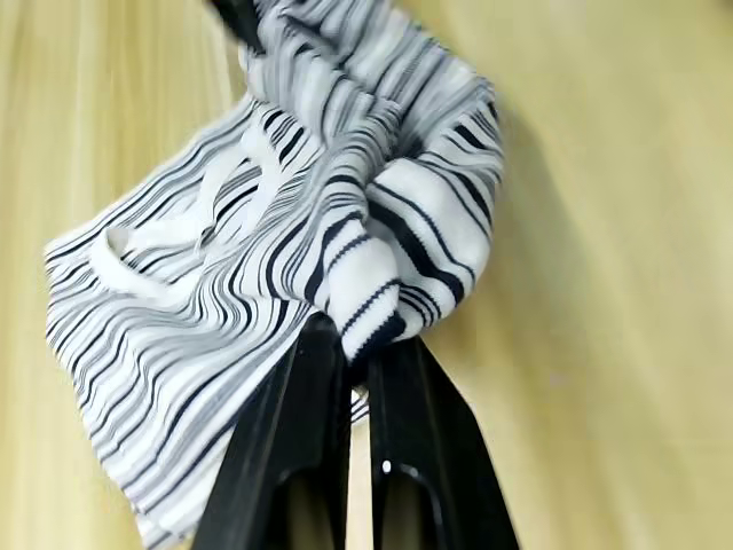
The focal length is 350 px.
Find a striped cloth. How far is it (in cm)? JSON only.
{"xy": [355, 220], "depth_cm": 7.7}
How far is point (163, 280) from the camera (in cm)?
19.6
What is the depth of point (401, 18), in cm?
16.8
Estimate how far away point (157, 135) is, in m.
0.26
